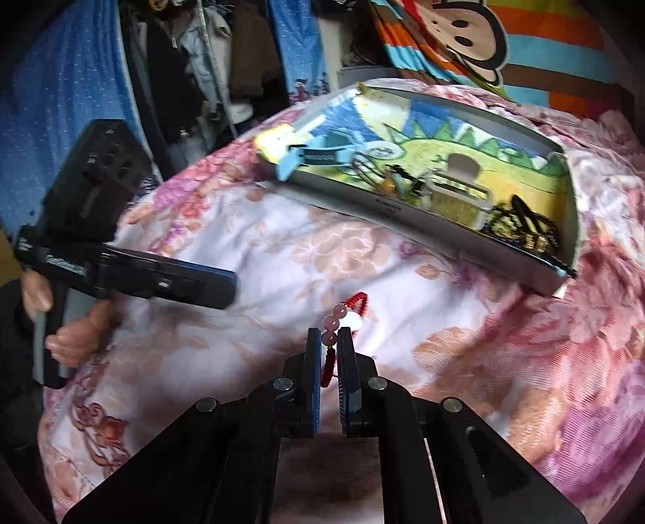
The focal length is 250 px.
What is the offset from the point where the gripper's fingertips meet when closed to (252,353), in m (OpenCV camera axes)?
(-0.043, 0.011, 0.006)

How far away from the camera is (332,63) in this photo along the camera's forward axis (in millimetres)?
1050

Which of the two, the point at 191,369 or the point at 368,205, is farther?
the point at 368,205

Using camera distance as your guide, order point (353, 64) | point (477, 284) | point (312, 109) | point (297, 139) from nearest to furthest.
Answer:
1. point (477, 284)
2. point (297, 139)
3. point (312, 109)
4. point (353, 64)

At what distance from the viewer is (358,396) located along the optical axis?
0.07 m

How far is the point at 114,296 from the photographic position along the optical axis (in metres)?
0.21

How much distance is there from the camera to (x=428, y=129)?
283mm

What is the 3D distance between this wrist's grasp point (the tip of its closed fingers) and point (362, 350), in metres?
0.04

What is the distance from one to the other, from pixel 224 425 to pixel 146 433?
0.08 meters

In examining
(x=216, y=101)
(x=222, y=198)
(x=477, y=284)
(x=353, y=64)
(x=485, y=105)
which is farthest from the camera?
(x=353, y=64)

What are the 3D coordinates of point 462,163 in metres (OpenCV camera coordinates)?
(0.119, -0.094, 0.174)

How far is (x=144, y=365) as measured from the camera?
0.12 metres

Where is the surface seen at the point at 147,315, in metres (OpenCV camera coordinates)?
(-0.159, 0.039, 0.181)

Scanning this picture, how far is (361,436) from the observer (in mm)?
67

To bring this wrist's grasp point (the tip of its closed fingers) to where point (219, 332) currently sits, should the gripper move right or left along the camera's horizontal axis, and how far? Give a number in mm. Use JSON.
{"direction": "left", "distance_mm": 67}

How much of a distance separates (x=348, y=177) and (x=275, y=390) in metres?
0.23

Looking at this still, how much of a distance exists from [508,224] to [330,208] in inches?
6.86

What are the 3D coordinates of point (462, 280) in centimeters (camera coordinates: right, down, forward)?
(10.7, 0.7, 17.2)

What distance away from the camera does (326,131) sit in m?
0.31

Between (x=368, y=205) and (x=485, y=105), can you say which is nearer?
(x=368, y=205)

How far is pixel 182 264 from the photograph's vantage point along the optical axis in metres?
0.11

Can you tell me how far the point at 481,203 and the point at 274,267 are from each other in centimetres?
17.4

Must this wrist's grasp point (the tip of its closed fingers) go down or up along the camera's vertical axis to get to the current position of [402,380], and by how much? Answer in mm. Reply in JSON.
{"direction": "down", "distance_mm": 29}

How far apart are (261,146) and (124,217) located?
9.60 inches

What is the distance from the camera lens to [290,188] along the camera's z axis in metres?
0.26

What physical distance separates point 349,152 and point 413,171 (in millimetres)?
72
